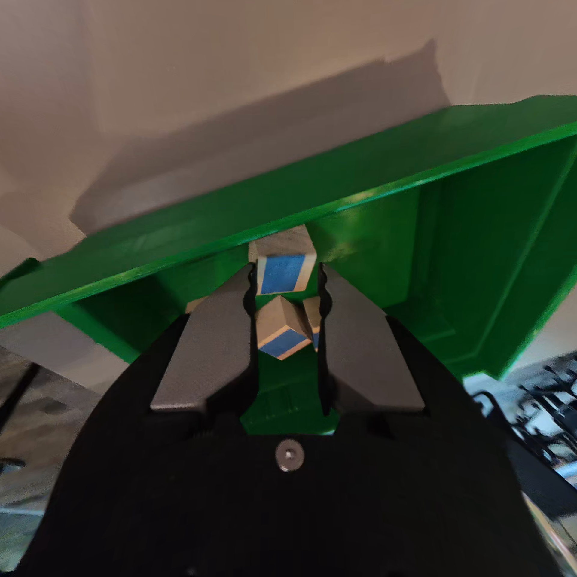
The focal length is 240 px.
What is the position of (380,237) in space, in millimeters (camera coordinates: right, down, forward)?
(82, -46, 216)

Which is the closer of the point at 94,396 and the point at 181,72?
the point at 181,72

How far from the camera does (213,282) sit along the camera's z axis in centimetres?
21.4

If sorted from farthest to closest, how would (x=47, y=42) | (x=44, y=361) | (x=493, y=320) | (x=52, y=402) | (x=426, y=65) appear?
(x=52, y=402), (x=44, y=361), (x=493, y=320), (x=426, y=65), (x=47, y=42)

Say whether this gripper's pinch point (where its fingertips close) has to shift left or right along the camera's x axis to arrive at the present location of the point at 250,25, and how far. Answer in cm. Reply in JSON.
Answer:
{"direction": "left", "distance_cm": 1.9}

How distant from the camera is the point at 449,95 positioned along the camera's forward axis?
0.155 metres

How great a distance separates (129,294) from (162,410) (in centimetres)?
16.1

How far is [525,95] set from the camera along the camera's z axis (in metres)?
0.163

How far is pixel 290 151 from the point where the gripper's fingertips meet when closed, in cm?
7.7

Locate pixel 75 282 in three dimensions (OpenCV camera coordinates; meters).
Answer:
(-0.081, -0.002, 0.092)

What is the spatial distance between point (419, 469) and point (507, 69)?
0.231 m

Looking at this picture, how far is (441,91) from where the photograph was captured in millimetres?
153

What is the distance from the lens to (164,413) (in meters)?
0.061

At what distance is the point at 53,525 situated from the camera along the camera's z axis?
43 mm

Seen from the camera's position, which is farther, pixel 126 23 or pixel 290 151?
pixel 290 151

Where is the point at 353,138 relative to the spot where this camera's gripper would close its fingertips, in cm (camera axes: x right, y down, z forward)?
(4.4, -8.6, 0.9)

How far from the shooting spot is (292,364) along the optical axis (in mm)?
265

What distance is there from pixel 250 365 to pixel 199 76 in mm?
151

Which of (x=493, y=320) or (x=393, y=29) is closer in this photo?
(x=393, y=29)

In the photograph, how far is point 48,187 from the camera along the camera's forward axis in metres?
0.148

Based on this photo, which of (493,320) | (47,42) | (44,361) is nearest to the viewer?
(47,42)

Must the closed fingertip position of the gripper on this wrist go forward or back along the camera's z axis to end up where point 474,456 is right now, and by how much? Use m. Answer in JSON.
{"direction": "back", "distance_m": 0.099}

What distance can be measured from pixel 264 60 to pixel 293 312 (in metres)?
0.179

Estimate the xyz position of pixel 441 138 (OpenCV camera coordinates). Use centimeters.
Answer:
(6.7, -6.5, 10.6)

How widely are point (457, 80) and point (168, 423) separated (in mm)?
230

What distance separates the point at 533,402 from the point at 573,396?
590 millimetres

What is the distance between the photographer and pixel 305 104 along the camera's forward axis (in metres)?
0.145
